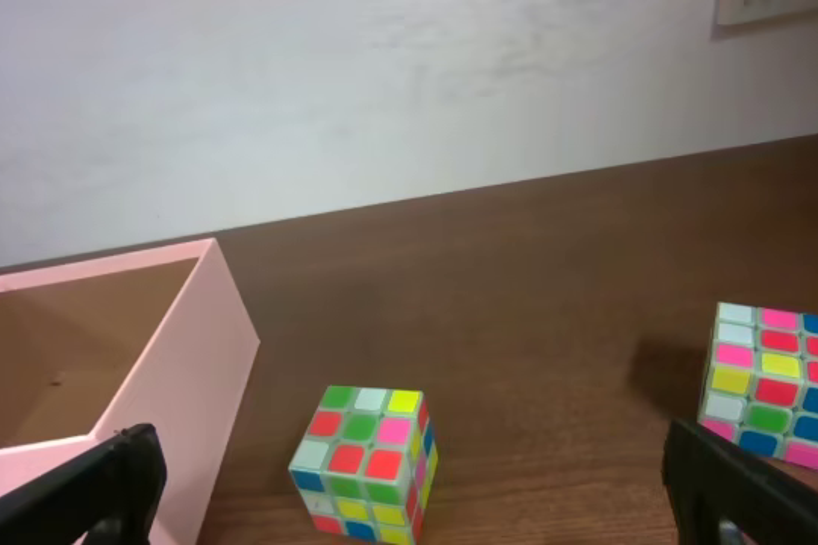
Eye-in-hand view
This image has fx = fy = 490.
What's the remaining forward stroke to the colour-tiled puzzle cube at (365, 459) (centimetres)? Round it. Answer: 10 centimetres.
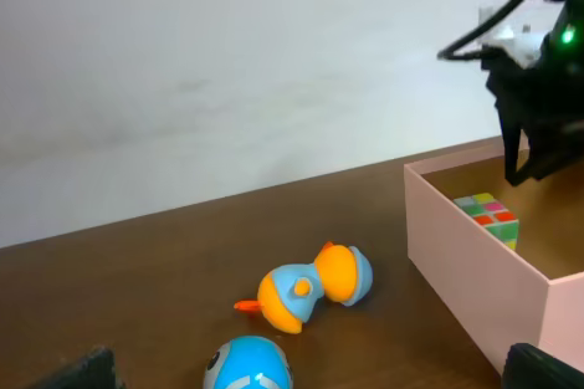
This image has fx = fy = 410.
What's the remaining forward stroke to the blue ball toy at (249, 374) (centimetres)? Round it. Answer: 11 centimetres.
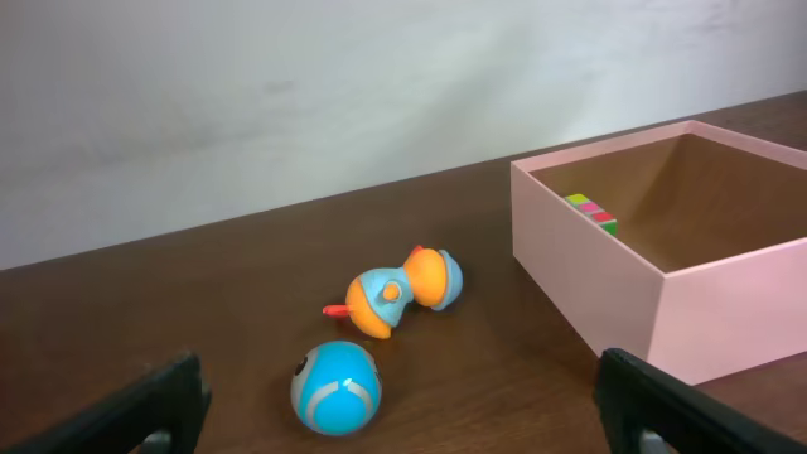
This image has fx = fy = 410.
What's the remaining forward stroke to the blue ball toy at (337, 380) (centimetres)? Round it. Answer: 11 centimetres.
